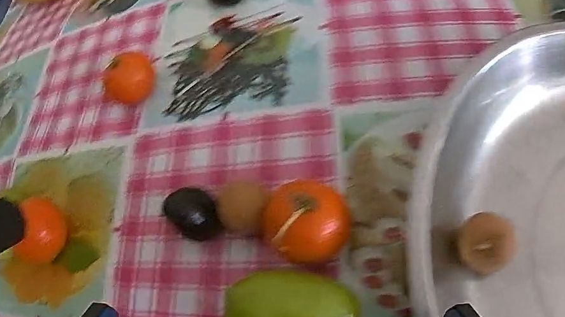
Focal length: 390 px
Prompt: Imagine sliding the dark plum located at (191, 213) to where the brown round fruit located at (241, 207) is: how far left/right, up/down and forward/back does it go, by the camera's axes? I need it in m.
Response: 0.024 m right / 0.003 m up / 0.004 m back

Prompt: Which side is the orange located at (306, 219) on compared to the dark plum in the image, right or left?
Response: right

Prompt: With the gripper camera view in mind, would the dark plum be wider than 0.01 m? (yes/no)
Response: yes

